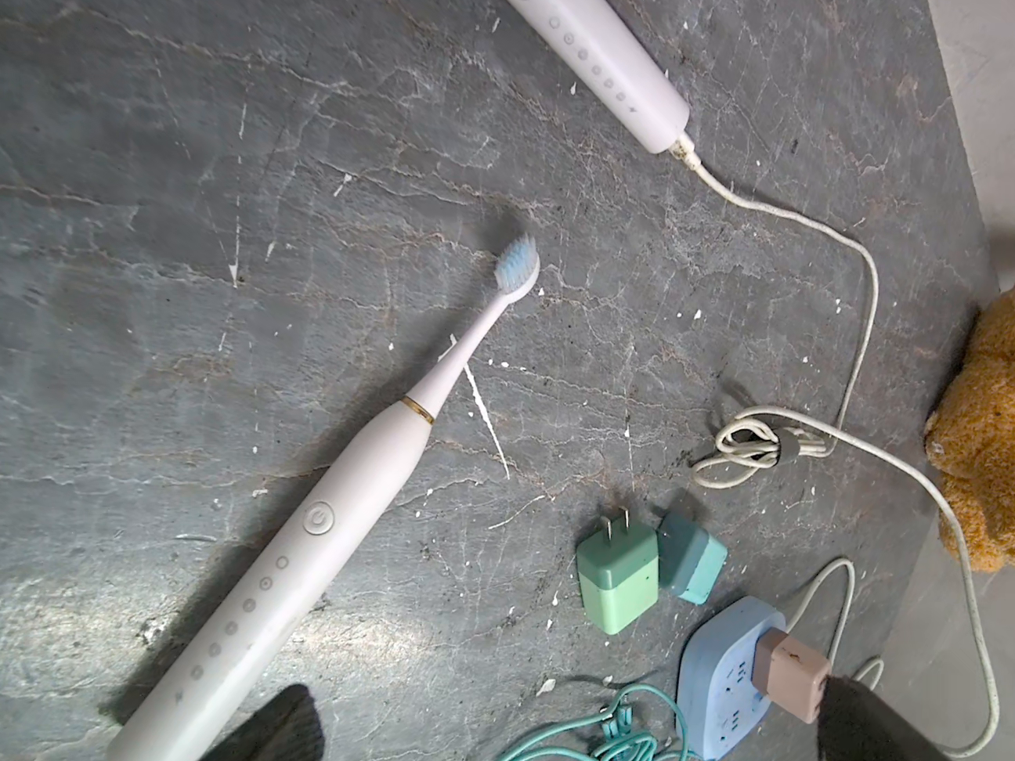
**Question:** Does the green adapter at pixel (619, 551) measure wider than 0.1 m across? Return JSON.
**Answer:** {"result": false}

